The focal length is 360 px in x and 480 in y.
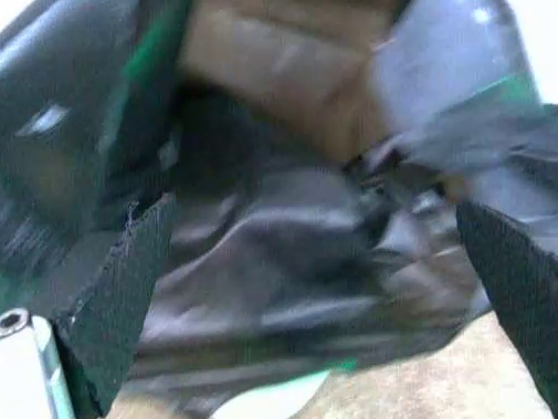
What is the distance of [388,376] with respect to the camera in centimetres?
47.4

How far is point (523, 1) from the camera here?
23.15 inches

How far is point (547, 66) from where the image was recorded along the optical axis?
567 mm

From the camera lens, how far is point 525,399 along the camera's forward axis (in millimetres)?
481

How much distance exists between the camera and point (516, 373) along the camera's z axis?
50.0 cm

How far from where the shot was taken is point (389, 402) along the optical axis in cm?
45.8

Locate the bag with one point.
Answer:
[298, 238]

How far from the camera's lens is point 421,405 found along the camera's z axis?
0.462m

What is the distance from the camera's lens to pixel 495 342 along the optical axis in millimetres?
519
